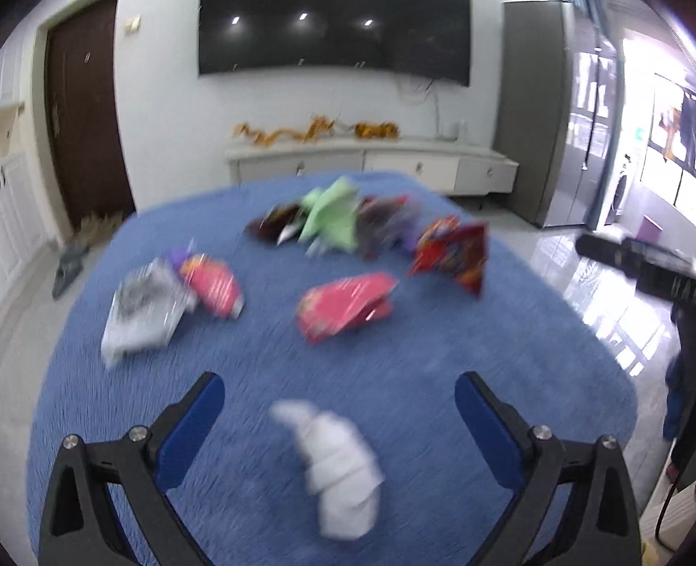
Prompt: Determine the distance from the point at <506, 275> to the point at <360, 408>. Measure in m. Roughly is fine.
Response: 0.24 metres.

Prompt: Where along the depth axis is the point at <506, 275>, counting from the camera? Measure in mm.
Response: 295 millimetres.

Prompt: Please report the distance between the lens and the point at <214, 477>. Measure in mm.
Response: 122 millimetres.

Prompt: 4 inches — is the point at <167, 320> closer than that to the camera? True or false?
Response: False.

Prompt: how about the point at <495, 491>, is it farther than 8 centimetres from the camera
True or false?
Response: True.

